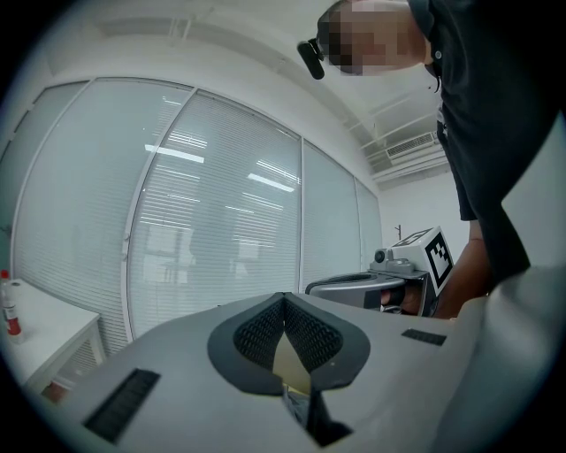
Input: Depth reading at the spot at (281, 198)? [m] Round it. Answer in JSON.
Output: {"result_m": 1.0}
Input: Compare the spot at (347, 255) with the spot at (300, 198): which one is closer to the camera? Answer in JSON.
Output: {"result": "spot at (300, 198)"}
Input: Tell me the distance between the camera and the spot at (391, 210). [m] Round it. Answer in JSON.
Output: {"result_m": 2.2}
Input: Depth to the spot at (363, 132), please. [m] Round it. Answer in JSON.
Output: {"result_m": 2.0}
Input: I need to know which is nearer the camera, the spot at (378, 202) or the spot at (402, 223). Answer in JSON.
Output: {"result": "spot at (402, 223)"}
